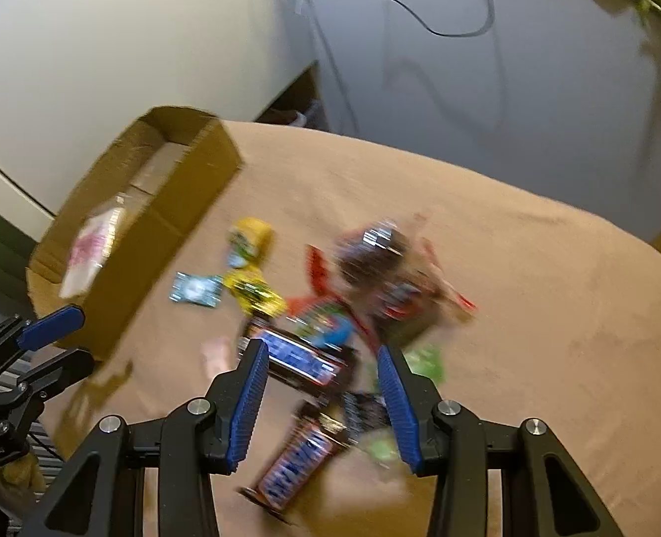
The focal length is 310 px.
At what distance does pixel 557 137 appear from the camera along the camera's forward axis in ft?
1.505

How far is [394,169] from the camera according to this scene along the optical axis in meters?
0.247

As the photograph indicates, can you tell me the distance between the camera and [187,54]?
1.148 ft

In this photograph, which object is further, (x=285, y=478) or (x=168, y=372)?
(x=168, y=372)

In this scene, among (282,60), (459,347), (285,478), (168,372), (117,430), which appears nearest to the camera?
(117,430)

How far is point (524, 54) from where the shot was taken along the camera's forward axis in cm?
35.9

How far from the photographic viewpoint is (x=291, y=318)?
7.51 inches

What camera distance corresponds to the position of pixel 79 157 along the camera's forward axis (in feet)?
0.911

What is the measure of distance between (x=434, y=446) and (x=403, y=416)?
1.6cm

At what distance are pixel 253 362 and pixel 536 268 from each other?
197mm

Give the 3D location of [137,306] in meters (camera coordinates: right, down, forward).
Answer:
(-0.175, 0.034, 0.238)

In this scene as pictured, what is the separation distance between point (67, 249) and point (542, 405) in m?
0.489

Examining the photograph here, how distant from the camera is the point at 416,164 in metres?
0.245

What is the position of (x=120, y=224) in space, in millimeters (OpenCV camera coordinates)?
(-205, -44, 248)

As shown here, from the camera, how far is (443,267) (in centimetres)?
20.2

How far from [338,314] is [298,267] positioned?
0.054 m

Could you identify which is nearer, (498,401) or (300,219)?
(498,401)

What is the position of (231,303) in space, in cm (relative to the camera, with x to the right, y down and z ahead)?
(-7.5, 2.7, 22.4)

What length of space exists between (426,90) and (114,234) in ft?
2.075

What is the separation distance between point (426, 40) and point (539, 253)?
0.502 meters

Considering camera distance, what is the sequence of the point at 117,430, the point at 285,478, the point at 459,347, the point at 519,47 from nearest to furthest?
the point at 117,430
the point at 285,478
the point at 459,347
the point at 519,47

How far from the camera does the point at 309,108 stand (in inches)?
28.30

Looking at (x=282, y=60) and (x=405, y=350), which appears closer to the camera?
(x=405, y=350)
